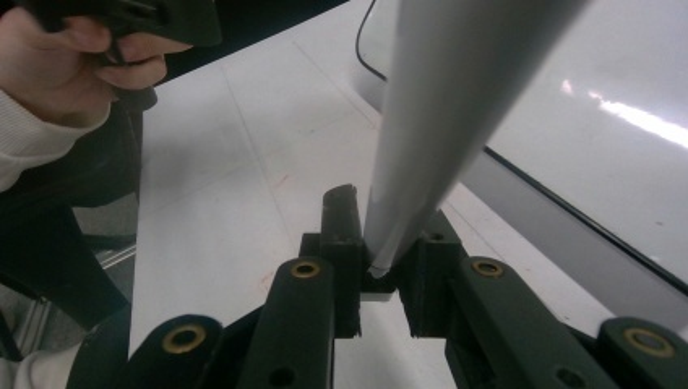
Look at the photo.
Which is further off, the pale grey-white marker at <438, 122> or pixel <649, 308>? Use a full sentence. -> Between the pale grey-white marker at <438, 122> and pixel <649, 308>, the one lying at greater depth is pixel <649, 308>.
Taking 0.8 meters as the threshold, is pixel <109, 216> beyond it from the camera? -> yep
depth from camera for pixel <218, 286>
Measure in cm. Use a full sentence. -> The distance between the lens and pixel <218, 286> is 21.2 centimeters.
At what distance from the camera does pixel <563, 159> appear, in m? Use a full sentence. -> From the lens, pixel <563, 159> is about 0.151 meters away.
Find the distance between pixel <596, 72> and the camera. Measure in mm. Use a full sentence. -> In this image, the depth of pixel <596, 72> is roughly 147 millimeters.
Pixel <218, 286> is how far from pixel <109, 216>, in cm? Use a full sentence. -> From pixel <109, 216> to pixel <218, 286> it is 152.1 centimeters.
